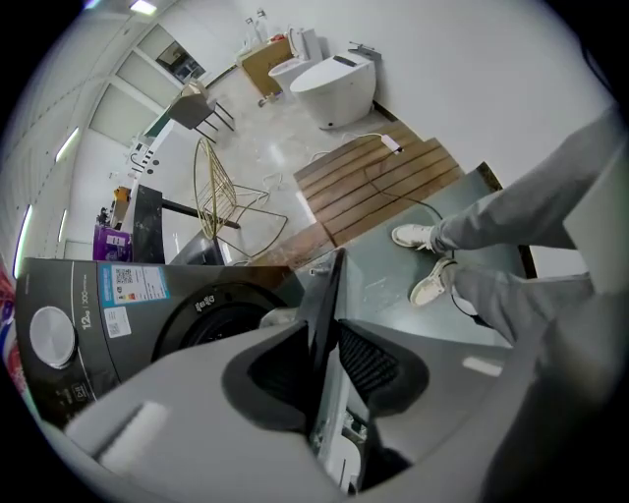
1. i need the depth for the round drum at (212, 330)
23.2 cm
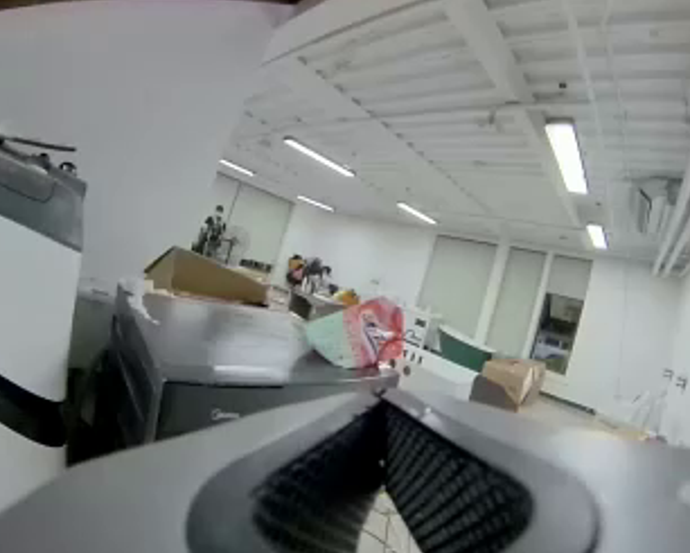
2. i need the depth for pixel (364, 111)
310.9 cm
